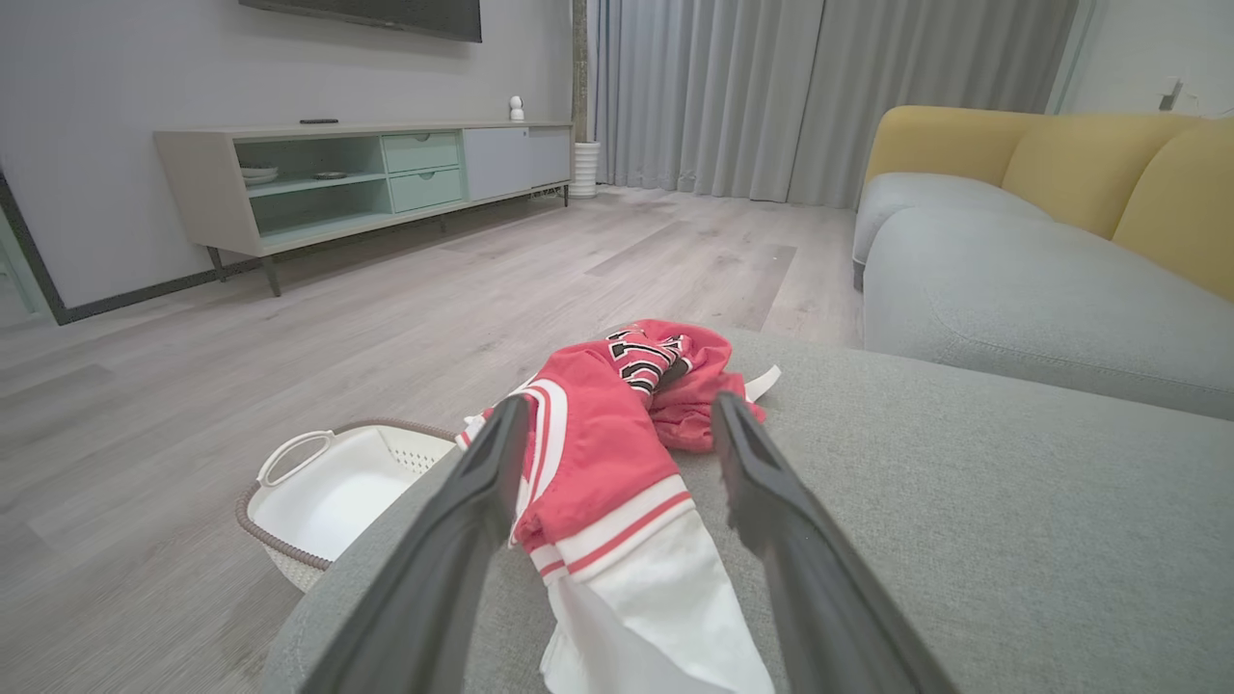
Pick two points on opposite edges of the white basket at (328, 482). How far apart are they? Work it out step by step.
True span ≈ 23.9 cm
Opposite edges: (264, 546), (392, 420)
Span in the image = √((392 - 264)² + (546 - 420)²) = 180 px
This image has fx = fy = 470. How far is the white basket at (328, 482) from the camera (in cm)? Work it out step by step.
Depth = focal length · true span / span in the image = 470 · 23.9 / 180 = 62.4 cm
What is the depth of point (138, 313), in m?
1.432
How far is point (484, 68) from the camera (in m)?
2.653
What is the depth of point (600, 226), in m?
2.615
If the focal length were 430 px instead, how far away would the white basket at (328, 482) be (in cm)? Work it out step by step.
Depth = focal length · true span / span in the image = 430 · 23.9 / 180 = 57.1 cm
